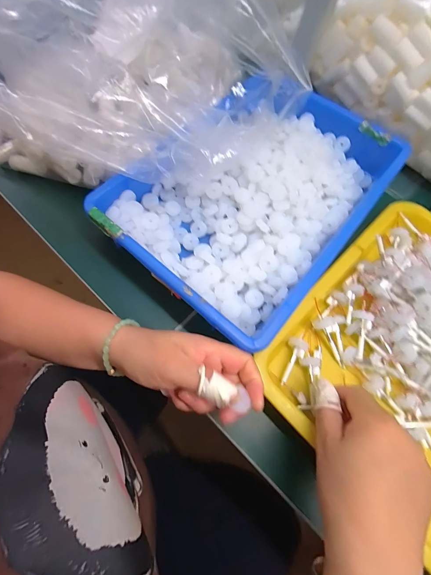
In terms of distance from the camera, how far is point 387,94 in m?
0.399

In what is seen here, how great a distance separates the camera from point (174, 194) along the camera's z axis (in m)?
0.378

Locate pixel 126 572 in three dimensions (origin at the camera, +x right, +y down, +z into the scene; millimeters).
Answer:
(-71, 212, 227)

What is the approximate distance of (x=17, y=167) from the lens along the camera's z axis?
1.169 ft

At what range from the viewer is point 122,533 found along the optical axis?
24.0 cm

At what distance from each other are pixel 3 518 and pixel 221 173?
0.389 meters

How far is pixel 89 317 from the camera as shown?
0.285 m

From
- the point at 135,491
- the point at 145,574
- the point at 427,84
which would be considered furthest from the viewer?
the point at 427,84

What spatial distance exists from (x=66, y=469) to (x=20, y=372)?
88 mm

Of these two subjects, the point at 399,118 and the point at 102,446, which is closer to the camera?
the point at 102,446

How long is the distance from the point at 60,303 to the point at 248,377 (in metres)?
0.211

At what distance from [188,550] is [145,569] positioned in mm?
289

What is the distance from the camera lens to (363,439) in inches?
8.92

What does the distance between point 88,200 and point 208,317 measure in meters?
0.183

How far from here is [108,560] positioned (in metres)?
0.223

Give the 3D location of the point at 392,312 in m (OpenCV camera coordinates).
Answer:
(0.181, 0.021, 0.322)

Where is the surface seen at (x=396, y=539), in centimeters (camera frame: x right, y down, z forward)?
(10.6, 15.0, 19.8)

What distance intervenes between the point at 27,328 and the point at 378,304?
374 millimetres

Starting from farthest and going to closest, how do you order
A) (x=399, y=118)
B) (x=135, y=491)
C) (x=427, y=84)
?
(x=399, y=118), (x=427, y=84), (x=135, y=491)

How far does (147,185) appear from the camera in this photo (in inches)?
13.91

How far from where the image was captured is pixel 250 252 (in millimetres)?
339

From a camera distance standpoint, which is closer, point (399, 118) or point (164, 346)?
point (164, 346)

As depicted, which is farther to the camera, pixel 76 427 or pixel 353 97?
pixel 353 97
